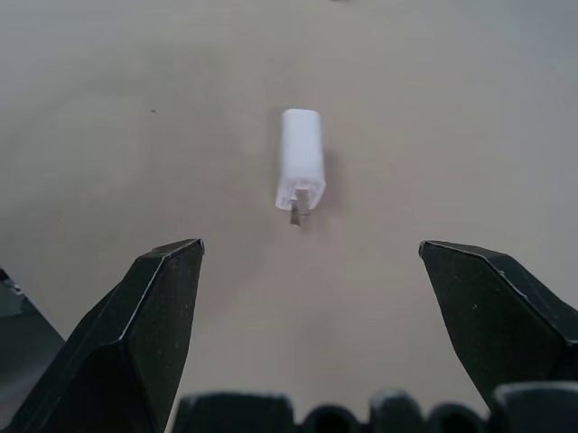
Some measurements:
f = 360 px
- the spot at (165, 267) compared to the spot at (301, 246), nearer: The spot at (165, 267)
- measured depth of the white charger at (302, 166): 194 mm
- measured depth of the spot at (334, 231): 205 mm
- range offset the spot at (315, 131) behind the spot at (187, 332): 124 mm
- camera range to the spot at (508, 303): 67 mm
- the spot at (290, 205) z distance from camera: 204 mm
